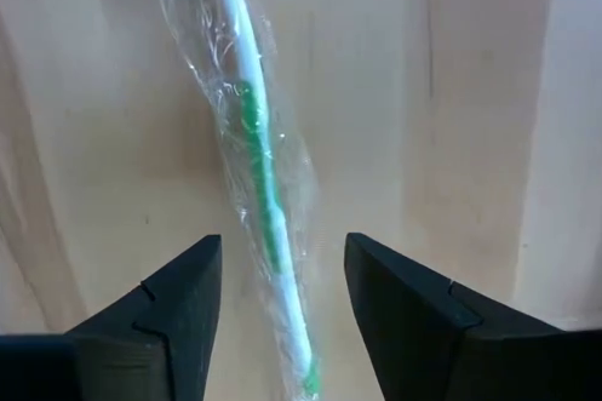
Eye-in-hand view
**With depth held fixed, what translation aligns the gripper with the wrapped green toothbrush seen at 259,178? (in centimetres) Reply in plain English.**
Approximately 0.9 cm to the left and 1.3 cm up.

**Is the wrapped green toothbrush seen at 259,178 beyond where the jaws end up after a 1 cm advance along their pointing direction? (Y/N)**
Y

